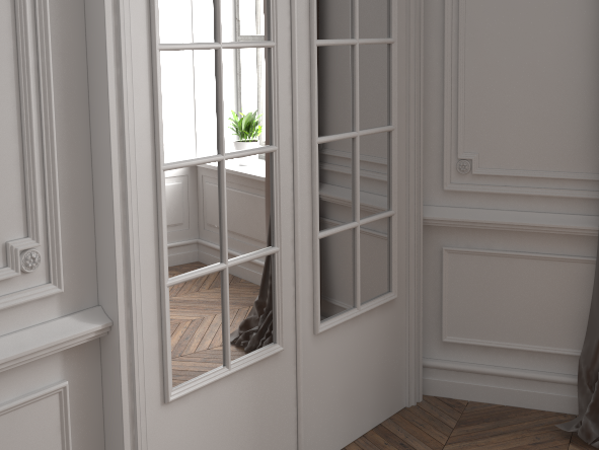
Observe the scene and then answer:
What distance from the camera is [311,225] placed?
310 cm

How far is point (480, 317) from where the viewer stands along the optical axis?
372cm

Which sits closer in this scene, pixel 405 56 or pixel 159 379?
pixel 159 379

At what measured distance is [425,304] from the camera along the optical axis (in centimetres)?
381

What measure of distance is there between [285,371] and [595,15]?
69.0 inches

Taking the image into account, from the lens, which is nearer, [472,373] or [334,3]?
[334,3]

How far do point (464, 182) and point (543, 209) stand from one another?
336 mm

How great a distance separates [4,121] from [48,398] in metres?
0.72

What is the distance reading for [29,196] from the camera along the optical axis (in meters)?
2.26

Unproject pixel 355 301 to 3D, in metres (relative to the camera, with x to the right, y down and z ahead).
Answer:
(0.21, 0.28, 3.37)

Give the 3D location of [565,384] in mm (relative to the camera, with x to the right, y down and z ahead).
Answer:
(1074, 645, 3617)

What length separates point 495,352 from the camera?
3.73 meters

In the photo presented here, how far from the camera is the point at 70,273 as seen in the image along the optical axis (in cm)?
240

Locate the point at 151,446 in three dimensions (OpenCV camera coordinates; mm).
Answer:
(-415, 623, 2644)

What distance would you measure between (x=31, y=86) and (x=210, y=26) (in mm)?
600

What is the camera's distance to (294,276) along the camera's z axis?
10.0ft

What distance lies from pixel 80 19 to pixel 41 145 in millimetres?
339

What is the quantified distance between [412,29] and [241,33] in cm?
96

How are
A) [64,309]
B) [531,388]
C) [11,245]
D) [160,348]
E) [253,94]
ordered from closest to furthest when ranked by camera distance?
[11,245]
[64,309]
[160,348]
[253,94]
[531,388]

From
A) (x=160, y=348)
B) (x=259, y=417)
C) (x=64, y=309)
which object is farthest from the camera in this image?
(x=259, y=417)

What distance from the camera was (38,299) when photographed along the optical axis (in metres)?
2.32

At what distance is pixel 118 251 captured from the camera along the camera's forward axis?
2.42 meters

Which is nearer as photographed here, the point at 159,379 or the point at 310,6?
the point at 159,379
